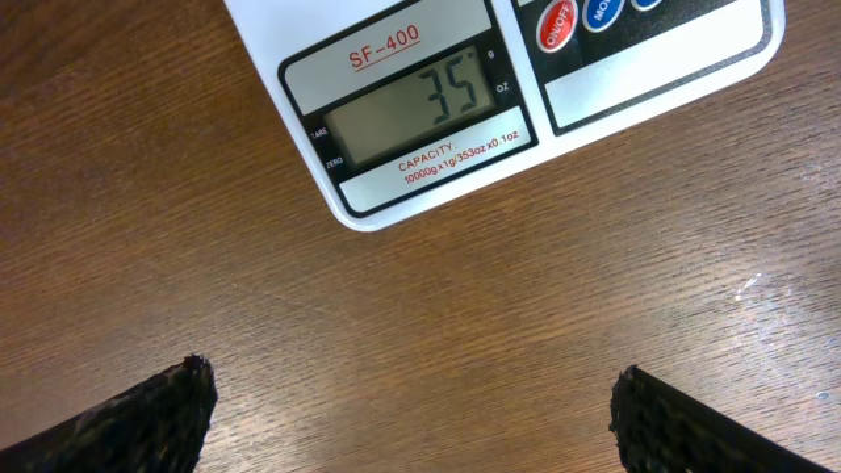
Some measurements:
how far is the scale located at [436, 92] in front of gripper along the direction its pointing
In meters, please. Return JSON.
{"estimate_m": 0.071}
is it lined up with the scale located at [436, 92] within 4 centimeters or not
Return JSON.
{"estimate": false}
